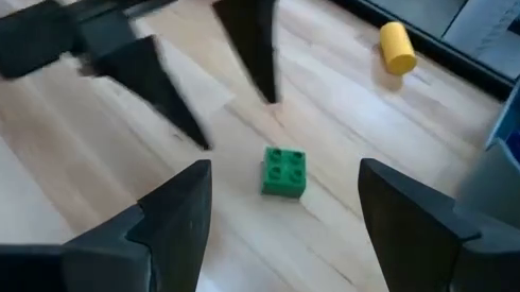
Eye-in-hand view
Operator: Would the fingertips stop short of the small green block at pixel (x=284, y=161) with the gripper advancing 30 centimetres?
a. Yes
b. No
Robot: b. No
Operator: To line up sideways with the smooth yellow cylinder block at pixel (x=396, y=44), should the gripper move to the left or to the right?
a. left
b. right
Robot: b. right
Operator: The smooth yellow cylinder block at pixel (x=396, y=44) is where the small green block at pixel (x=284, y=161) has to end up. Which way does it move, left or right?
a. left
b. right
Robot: b. right
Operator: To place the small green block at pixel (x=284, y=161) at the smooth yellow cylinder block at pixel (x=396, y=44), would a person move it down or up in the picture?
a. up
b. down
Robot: a. up
